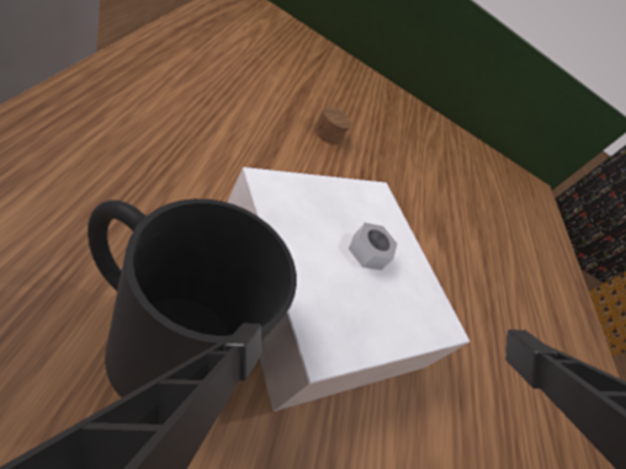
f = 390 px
Prompt: What is the depth value of the cylinder at (332, 126), in mm? Tell me briefly.
Response: Estimated at 472 millimetres.

Prompt: Can you see whether the mug at (187, 282) or the nut at (377, 240) is farther from the camera? Tell me briefly.
Response: The nut is further.

Prompt: Which sits closer to the camera, the box at (341, 294) or pixel (430, 366), in this frame? Tell me briefly.
Response: The box at (341, 294), I think.

Prompt: I need the actual distance from pixel (430, 366) to the cylinder at (332, 126), not the on-screen one. (Unit: mm) Tell me briefly.
Response: Approximately 293 millimetres.

Prompt: camera to pixel (22, 433) distance pls
(Unit: mm) Tell me briefly.
Response: The camera is 206 millimetres from pixel (22, 433).

Prompt: Checking: how far is pixel (449, 294) from my camera right now, in mm? Tell me briefly.
Response: It's about 419 millimetres away.

Prompt: What is the depth value of pixel (24, 431), in mm? Tell me briefly.
Response: It's 207 millimetres away.

